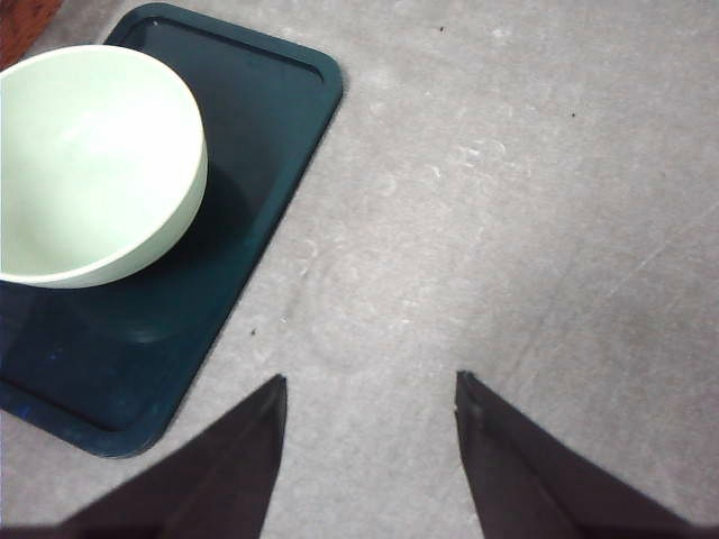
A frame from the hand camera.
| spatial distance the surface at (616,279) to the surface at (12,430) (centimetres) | 33.1 |
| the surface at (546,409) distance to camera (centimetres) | 26.1 |
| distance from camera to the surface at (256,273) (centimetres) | 29.0 |
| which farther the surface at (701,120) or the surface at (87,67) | surface at (701,120) |
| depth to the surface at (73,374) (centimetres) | 26.9 |
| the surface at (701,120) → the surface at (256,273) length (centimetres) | 28.9 |
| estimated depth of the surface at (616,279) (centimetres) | 28.3 |
